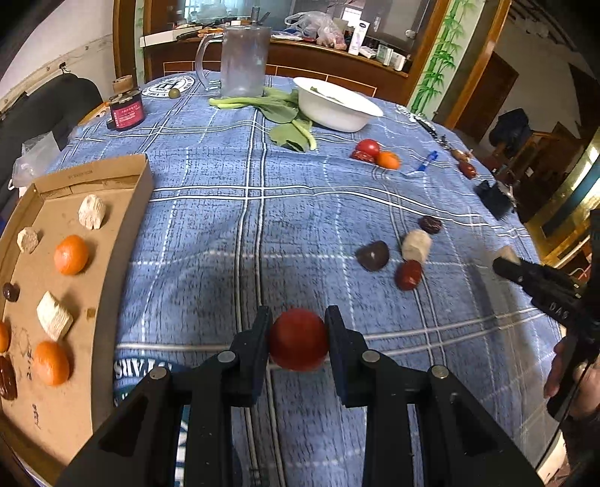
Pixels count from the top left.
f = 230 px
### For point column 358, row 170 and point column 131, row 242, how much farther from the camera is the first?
The difference in camera distance, point column 358, row 170 minus point column 131, row 242, is 0.114 m.

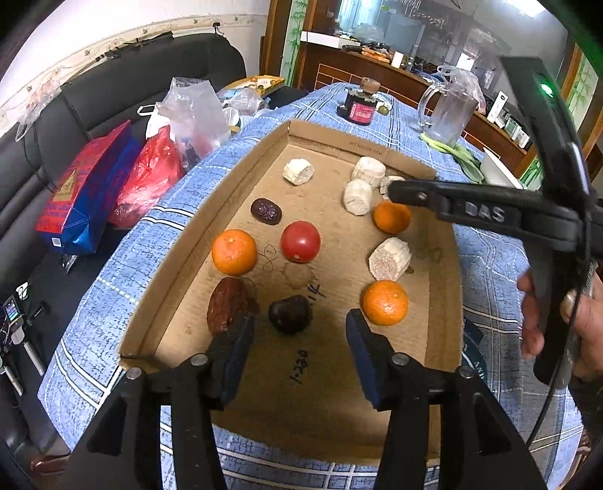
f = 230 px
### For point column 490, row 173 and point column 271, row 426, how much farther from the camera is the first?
The difference in camera distance, point column 490, row 173 minus point column 271, row 426, is 0.219 m.

